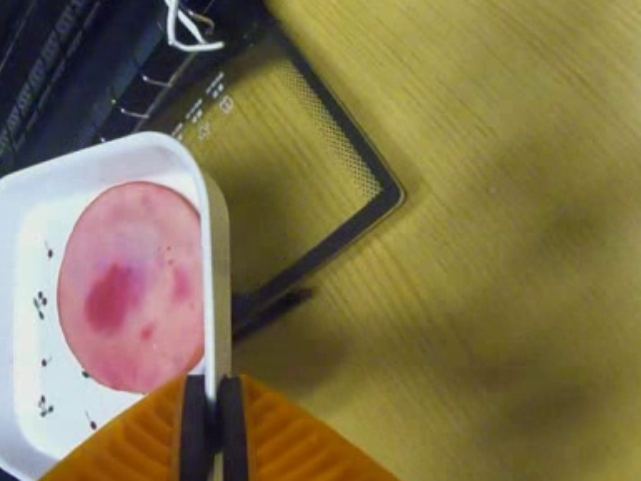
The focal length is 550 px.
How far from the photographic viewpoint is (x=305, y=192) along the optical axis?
0.260 metres

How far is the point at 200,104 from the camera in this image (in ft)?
0.912

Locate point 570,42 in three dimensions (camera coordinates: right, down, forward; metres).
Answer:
(0.105, -0.085, 0.191)

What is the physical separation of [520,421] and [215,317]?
0.556 ft

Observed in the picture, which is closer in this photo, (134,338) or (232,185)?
(134,338)

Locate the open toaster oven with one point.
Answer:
(74, 24)

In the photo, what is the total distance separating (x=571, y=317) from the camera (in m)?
0.216

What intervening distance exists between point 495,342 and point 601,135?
11.0 cm

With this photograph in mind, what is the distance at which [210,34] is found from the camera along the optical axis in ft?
0.741

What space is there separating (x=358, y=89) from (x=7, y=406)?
23.5cm

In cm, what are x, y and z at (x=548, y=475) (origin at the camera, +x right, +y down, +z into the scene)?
(11.7, 13.6, 23.0)

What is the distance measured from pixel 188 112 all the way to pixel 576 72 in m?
0.198

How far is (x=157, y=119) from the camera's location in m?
0.265

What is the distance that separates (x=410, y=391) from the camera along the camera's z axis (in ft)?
0.859

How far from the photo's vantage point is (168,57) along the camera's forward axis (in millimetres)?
231

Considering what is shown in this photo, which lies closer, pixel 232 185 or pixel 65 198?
pixel 65 198

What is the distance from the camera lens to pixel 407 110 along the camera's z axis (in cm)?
23.5
